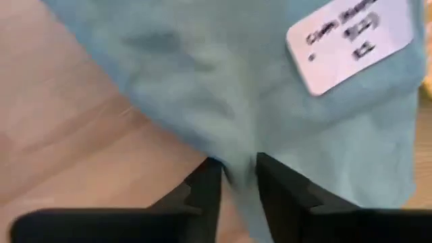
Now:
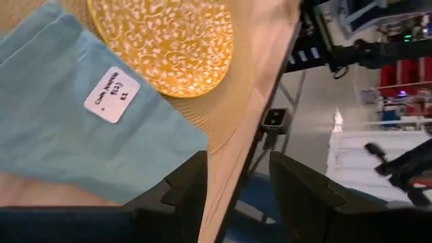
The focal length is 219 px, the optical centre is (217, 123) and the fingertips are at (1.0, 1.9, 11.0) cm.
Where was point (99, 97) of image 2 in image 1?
[320, 30]
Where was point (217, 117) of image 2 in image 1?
out of view
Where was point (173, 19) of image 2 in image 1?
out of view
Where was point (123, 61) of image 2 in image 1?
out of view
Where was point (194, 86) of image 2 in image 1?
out of view
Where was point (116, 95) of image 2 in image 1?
[351, 41]
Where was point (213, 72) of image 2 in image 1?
out of view
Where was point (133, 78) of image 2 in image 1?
[409, 19]
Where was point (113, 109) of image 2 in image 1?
[329, 67]
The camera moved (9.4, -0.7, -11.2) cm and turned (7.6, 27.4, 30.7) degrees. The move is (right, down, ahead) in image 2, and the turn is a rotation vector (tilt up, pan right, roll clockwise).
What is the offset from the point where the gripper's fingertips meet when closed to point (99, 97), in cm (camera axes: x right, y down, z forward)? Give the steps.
In image 1: (320, 30)
Lens distortion: small
Corrected for the turn = (320, 30) rotated by (-7.6, -27.4, -30.7) degrees = (164, 56)
Disparity in x = 164 - 99 = 65 px
Pixels from centre = 164 - 217 = -53 px
Depth = (focal length · move right - pixels from centre · move ahead) / disparity = (219 · 9.4 - (-53) · (-11.2)) / 65 = (2058.6 - 593.6) / 65 = 1465 / 65 = 22.5 cm
Right of the camera = (x - centre x) · depth / focal length = (99 - 217) · 22.5 / 219 = -12.1 cm
Down from the camera = (y - centre y) · depth / focal length = (97 - 123) · 22.5 / 219 = -2.7 cm
Offset = (right, down, depth) - fingertips = (-12.1, -2.7, 22.5) - (1.0, 1.9, 11.0) = (-13.1, -4.6, 11.5) cm
Would the fingertips close on that exact spot? no
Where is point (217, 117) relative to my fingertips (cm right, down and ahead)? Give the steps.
In image 1: out of view, so can't triangulate
Estimated depth ≈ 35.8 cm
Right of the camera = (x - centre x) · depth / focal length = (217 - 217) · 35.8 / 219 = 0.0 cm
Down from the camera = (y - centre y) · depth / focal length = (117 - 123) · 35.8 / 219 = -1.0 cm
Offset = (right, down, depth) - fingertips = (0.0, -1.0, 35.8) - (1.0, 1.9, 11.0) = (-1.0, -2.9, 24.8) cm
Would the fingertips close on that exact spot? no
